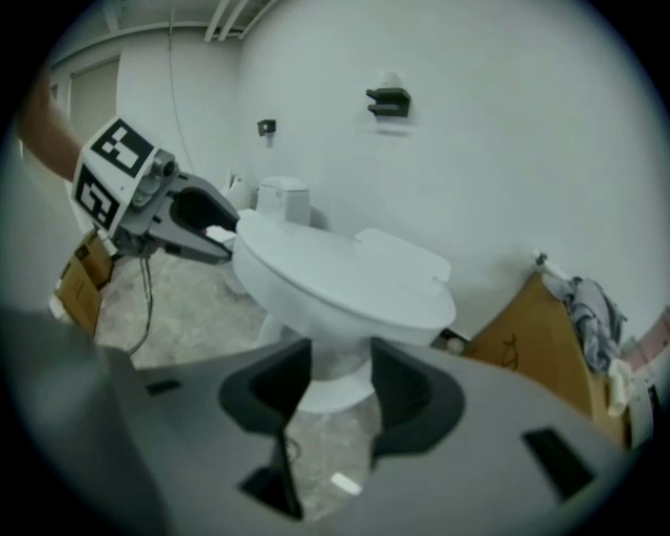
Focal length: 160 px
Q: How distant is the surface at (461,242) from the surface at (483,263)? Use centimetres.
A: 13.8 centimetres
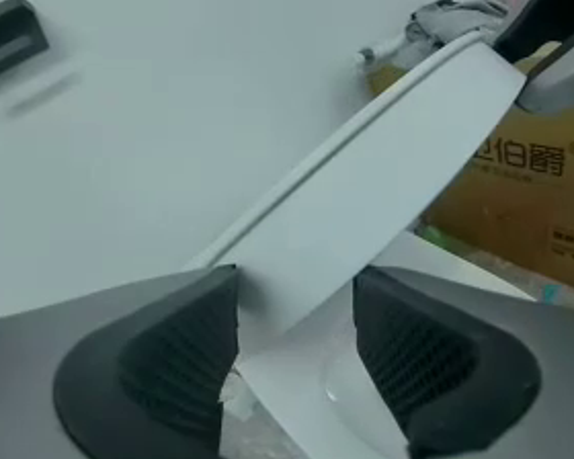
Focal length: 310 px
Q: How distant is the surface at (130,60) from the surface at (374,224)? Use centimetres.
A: 65.6 centimetres
